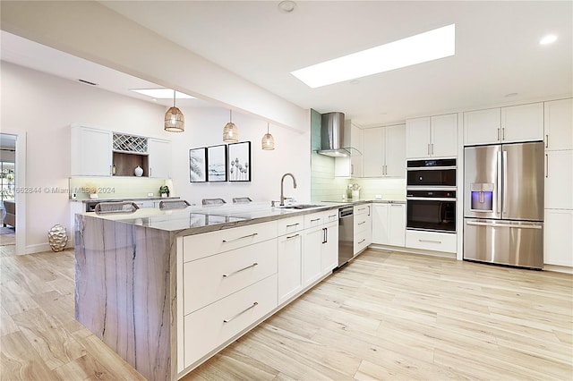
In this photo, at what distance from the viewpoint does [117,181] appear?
18.5 ft

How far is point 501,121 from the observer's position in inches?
153

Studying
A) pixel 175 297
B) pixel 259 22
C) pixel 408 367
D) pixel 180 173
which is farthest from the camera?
pixel 180 173

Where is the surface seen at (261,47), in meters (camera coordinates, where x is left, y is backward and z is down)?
(0.23, -2.42, -1.32)

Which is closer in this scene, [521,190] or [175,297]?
[175,297]

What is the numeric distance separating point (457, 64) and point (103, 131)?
230 inches

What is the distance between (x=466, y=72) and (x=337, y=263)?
8.86 feet

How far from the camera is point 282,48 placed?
7.97ft

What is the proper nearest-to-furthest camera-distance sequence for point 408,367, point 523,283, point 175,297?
point 175,297 < point 408,367 < point 523,283

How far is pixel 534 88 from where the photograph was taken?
333cm

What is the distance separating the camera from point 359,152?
504 centimetres

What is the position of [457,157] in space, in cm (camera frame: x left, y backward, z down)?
(-273, -418, -52)

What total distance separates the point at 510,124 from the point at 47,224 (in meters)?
7.76

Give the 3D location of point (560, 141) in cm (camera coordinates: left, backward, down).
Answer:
(-373, -356, -67)

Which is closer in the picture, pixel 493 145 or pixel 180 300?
pixel 180 300

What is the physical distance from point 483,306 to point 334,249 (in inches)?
62.9

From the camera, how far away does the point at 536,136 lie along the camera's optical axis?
144 inches

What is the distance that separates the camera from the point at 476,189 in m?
4.02

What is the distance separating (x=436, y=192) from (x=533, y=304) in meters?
2.05

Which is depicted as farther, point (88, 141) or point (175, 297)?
point (88, 141)

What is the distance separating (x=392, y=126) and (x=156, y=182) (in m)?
5.47

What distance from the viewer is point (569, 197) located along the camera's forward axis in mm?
3523

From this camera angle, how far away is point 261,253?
2088mm
